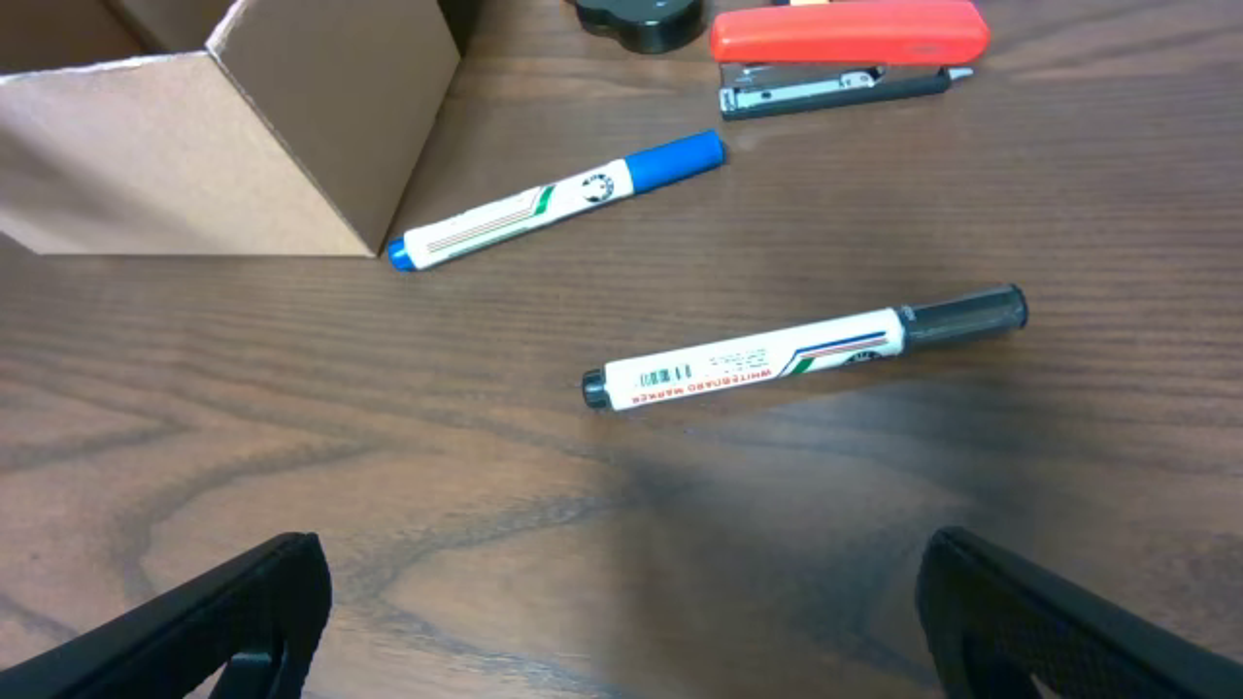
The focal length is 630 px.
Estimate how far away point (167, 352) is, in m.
0.262
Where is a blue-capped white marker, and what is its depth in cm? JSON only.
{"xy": [653, 167], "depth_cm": 24.8}
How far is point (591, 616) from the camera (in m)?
0.180
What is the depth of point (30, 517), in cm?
23.2
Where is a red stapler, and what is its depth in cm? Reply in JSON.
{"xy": [836, 55], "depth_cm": 24.2}
